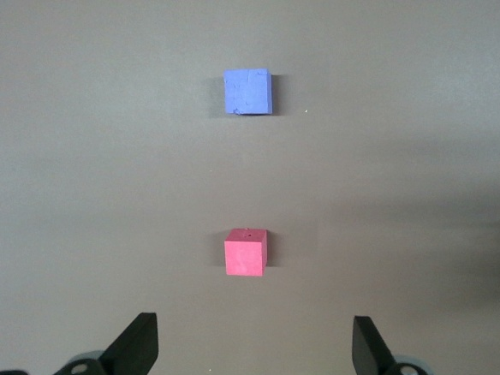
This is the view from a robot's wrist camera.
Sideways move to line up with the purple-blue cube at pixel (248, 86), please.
Roughly 2.9 centimetres to the left for the purple-blue cube at pixel (248, 86).
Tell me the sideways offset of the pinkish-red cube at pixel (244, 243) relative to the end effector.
That's 4.1 centimetres to the left.
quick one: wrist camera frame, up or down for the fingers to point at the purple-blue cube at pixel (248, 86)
Move up in the image.
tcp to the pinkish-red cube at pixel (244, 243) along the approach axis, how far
The pinkish-red cube at pixel (244, 243): 35.5 centimetres.
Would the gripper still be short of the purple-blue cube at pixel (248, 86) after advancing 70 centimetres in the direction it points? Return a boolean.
false
